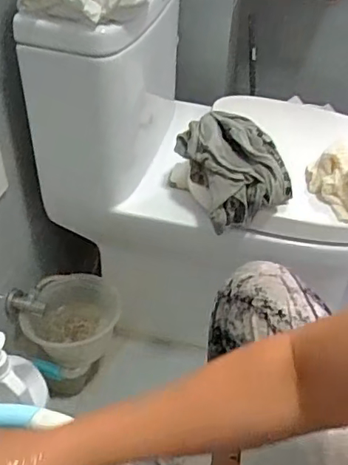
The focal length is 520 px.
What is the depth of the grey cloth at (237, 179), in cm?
83.4
